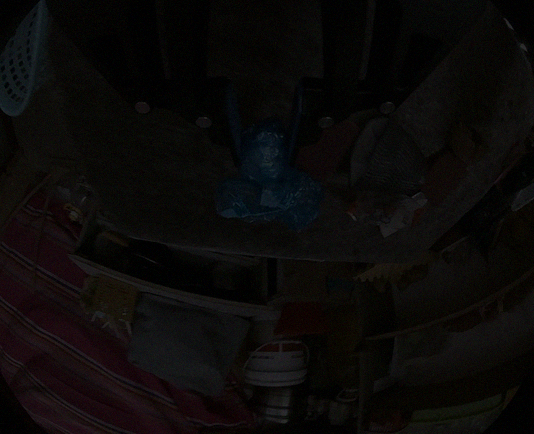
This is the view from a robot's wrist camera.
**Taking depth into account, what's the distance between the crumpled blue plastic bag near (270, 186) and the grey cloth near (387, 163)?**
12.6 centimeters

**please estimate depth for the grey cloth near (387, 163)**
16.6 centimeters

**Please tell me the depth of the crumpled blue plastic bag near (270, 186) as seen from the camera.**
11.9 centimeters

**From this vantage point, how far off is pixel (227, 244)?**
37.0 centimeters

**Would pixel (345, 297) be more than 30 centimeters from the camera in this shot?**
yes

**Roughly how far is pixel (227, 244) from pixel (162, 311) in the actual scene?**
47.4 centimeters

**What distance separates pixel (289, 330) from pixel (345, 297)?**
25.7 centimeters

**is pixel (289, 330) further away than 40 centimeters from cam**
yes

